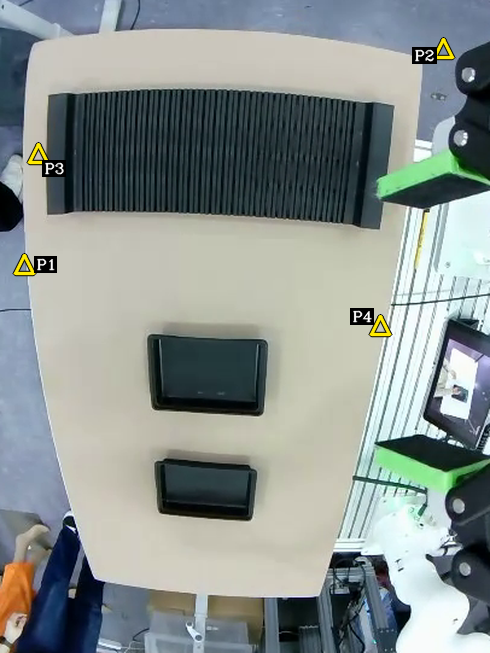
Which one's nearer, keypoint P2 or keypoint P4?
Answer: keypoint P4
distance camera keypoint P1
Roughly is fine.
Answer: 1558 mm
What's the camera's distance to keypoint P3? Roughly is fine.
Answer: 583 mm
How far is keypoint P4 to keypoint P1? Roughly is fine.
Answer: 1426 mm
